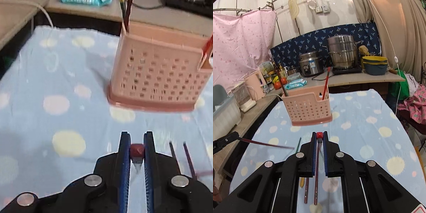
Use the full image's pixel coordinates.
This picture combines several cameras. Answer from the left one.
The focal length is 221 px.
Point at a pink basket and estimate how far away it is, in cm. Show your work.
Position in the image: (160, 77)
Edge pixels: (160, 111), (168, 28)
Size in pixels = sqrt((168 - 160)**2 + (111 - 28)**2) = 83 px
Physical size ~ 16.1 cm
Depth = focal length * physical size / size in pixels = 221 * 16.1 / 83 = 42.9 cm
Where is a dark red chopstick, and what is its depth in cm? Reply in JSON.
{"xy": [136, 151], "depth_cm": 11.8}
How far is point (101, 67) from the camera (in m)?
0.500
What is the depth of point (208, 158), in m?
0.364
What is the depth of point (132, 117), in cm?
40.4
